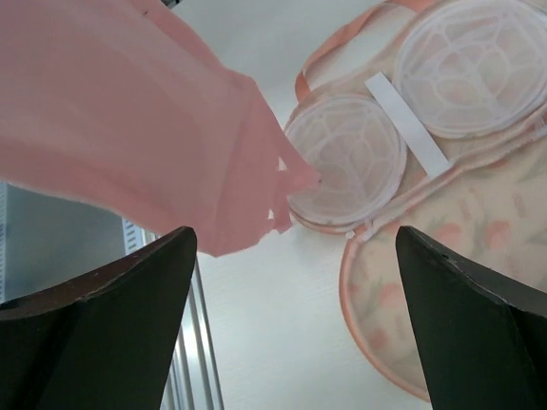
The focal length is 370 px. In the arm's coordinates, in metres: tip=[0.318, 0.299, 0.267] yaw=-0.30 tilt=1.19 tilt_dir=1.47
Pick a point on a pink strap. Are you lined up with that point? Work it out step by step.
Pink strap: pixel (417, 3)
Spot straight below the gripper: (411, 266)
Gap right in the picture ≈ 0.030 m
Gap up in the picture ≈ 0.292 m
Picture right, in the arm's axes = (cos(yaw), sin(yaw)) = (cos(-0.30), sin(-0.30)) = (0.955, -0.296)
Picture up, in the arm's axes = (-sin(yaw), cos(yaw)) = (0.296, 0.955)
Move = gap right · picture right + gap up · picture up = 0.030 · (0.955, -0.296) + 0.292 · (0.296, 0.955) = (0.115, 0.270) m
Goal = tip + move = (0.318, 0.299) + (0.115, 0.270) = (0.433, 0.569) m
Distance to move = √(0.115² + 0.270²) = 0.293 m
Lined up (within 0.02 m)? 0.293 ≥ 0.02, so no
